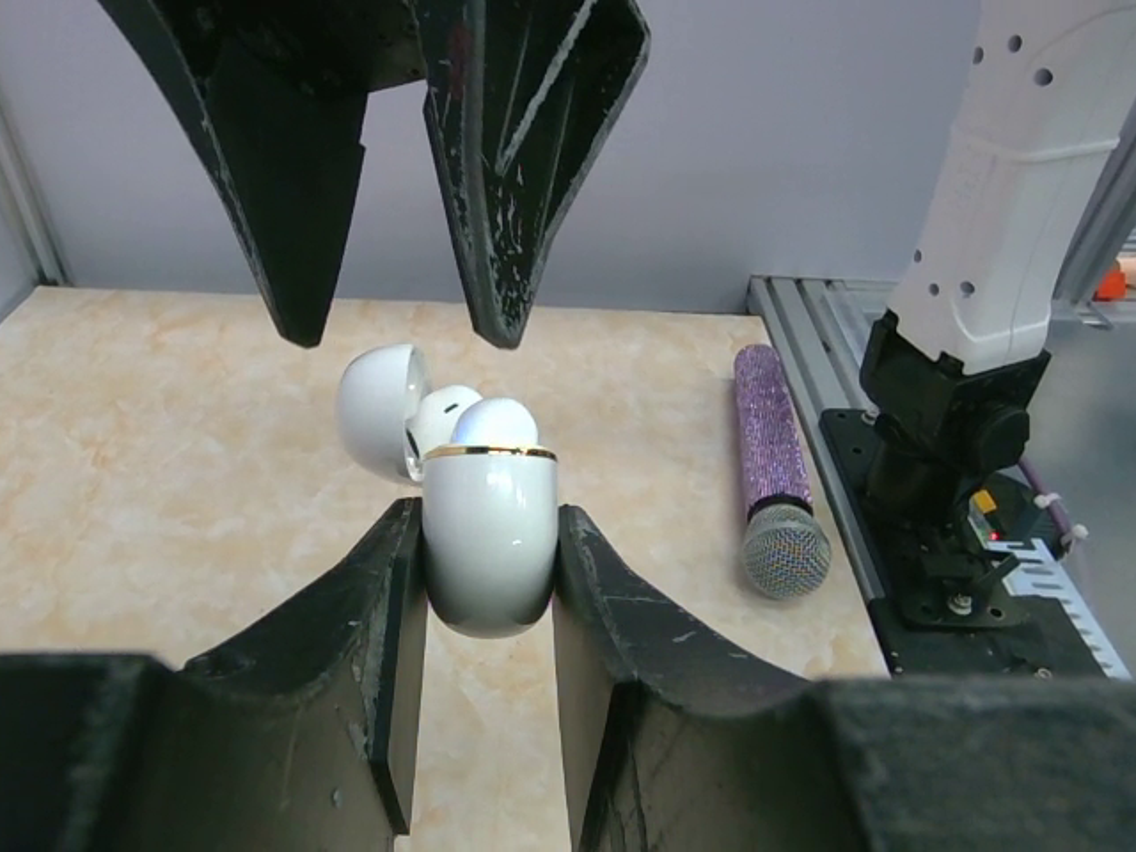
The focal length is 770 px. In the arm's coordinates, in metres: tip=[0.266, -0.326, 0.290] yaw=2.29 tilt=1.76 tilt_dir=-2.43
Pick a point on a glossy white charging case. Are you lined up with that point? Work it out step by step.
Glossy white charging case: pixel (489, 544)
Where the gripper would land if lowered vertically: (486, 525)
Error right in the image ≈ 0.001 m
Error up in the image ≈ -0.025 m
Image right, in the arm's axes = (cos(yaw), sin(yaw)) = (cos(2.29), sin(2.29)) = (-0.659, 0.752)
Image up, in the arm's axes = (-sin(yaw), cos(yaw)) = (-0.752, -0.659)
Move = error right × image right + error up × image up = 0.001 × (-0.659, 0.752) + (-0.025) × (-0.752, -0.659) = (0.018, 0.017) m
Target = tip + move = (0.266, -0.326) + (0.018, 0.017) = (0.284, -0.309) m
Distance to move = √(0.018² + 0.017²) = 0.025 m
Lined up (within 0.02 m)? 0.025 ≥ 0.02, so no
